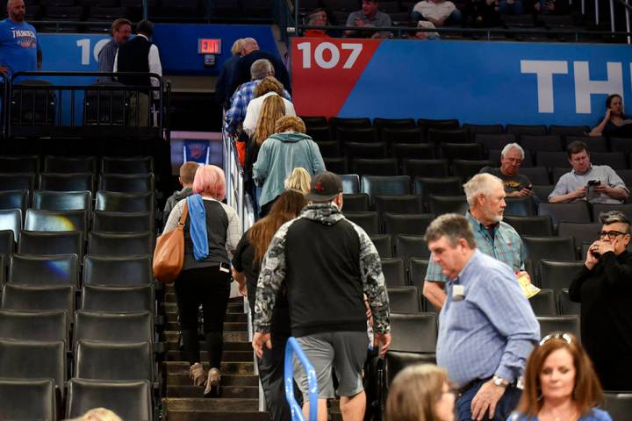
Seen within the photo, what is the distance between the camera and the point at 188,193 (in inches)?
563

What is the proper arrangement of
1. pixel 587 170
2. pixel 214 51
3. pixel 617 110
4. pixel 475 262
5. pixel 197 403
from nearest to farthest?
pixel 475 262
pixel 197 403
pixel 587 170
pixel 617 110
pixel 214 51

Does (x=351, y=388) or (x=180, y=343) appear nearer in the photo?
(x=351, y=388)

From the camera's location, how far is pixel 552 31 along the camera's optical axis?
2264 centimetres

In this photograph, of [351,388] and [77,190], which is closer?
[351,388]

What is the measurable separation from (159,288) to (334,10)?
13.8 meters

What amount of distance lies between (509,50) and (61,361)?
37.4 ft

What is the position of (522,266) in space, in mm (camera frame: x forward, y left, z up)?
(10383, -996, -269)

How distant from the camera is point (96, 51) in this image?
25156 millimetres

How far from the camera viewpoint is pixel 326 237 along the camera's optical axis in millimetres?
9547

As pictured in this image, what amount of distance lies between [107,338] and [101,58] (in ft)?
30.6

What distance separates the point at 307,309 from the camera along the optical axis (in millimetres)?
9414

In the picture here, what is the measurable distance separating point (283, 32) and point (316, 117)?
3.90 metres

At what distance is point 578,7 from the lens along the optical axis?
1148 inches

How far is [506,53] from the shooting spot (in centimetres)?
2322

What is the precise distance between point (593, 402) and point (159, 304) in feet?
24.7

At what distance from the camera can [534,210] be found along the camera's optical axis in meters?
17.3

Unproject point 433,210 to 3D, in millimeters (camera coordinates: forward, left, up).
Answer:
(17250, -938, -4)

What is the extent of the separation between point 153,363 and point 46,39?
42.1 feet

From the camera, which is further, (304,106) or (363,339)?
(304,106)

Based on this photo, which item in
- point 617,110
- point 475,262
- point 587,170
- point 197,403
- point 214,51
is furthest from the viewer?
point 214,51

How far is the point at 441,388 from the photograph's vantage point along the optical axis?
19.8 feet

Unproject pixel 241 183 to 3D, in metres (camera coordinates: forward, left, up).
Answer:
(16.66, 0.57, 0.21)
